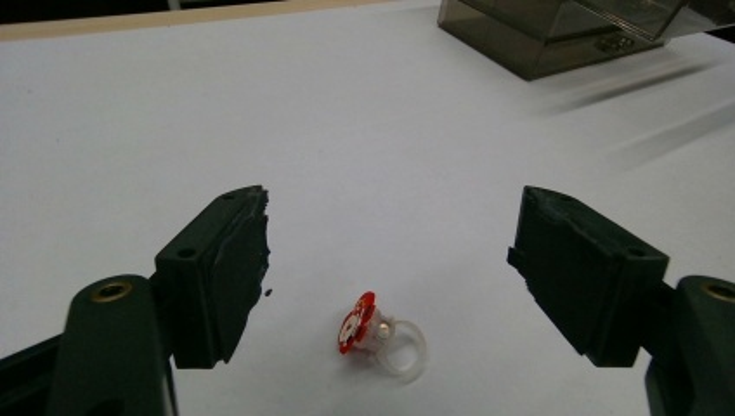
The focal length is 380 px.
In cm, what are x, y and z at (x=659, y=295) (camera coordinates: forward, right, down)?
(7.1, 5.5, 1.7)

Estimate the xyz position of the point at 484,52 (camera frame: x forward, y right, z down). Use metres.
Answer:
(0.362, 0.113, -0.150)

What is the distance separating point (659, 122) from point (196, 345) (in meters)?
0.37

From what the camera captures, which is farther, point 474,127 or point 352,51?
point 352,51

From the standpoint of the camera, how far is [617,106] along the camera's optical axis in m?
0.32

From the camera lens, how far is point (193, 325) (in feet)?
0.24

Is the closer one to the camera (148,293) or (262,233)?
(148,293)

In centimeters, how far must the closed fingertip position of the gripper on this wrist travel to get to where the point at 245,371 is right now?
8.0

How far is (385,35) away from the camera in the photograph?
374 millimetres

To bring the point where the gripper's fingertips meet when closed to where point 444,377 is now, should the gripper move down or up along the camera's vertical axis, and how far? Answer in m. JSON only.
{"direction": "down", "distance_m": 0.058}

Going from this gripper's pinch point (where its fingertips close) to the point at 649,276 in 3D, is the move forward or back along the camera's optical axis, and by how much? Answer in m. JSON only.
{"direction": "back", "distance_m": 0.043}

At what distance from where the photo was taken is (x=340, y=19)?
1.285 feet

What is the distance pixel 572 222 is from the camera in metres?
0.08

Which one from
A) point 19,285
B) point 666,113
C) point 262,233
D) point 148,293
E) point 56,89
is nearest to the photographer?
point 148,293

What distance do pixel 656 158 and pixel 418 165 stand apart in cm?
17.9

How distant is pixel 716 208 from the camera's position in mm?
234

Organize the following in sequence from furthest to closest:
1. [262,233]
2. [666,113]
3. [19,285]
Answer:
[666,113]
[19,285]
[262,233]

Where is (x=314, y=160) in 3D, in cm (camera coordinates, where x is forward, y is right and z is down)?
(22.8, -3.2, -2.9)

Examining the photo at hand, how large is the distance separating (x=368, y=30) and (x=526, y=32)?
0.15 m

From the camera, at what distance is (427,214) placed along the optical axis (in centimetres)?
20.5

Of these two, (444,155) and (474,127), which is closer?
(444,155)

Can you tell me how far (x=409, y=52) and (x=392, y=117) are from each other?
0.12 metres

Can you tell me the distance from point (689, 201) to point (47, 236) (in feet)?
1.17

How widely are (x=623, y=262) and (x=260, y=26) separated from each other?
37.4 centimetres

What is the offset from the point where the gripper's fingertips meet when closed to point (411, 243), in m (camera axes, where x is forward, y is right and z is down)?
(0.076, 0.013, 0.010)

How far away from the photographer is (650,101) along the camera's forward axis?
329mm

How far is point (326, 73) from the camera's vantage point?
12.03 inches
